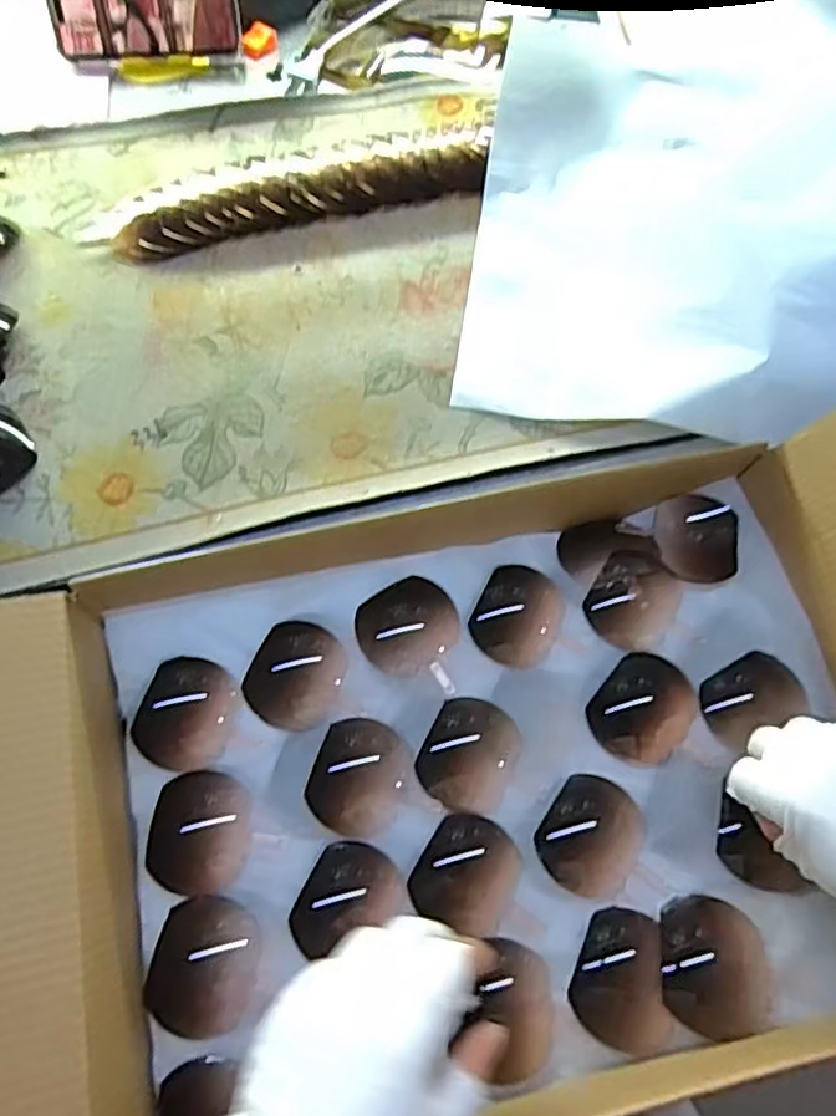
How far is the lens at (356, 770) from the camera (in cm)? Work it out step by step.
Edge pixels: (356, 717), (356, 838)
True span ≈ 7.6 cm
Apparent span = 838 - 717 = 121 px
Focal length ≈ 720 px
Distance = focal length × true span / apparent span = 720 × 7.6 / 121 = 45.2 cm
